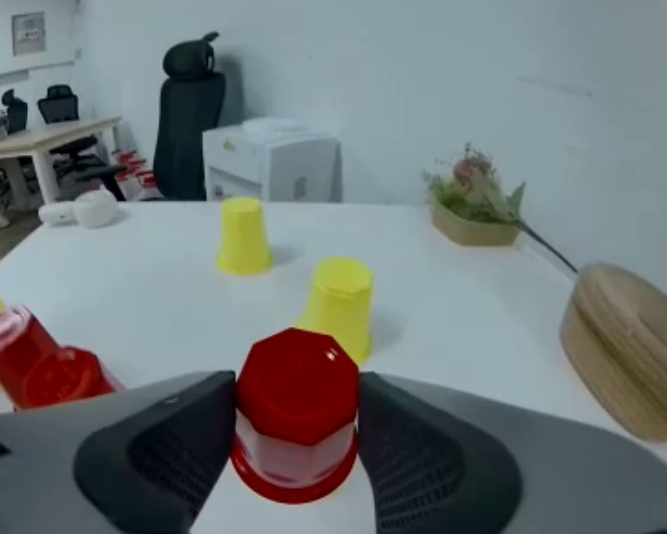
Where in the image do you see an upturned red cup, and how far from the camera (in centimeters)?
(298, 414), 9.4 centimetres
Find the depth of point (444, 264). (in centimeters) Answer in a sentence.
Along the camera's viewing axis, point (444, 264) is 40.4 centimetres out.
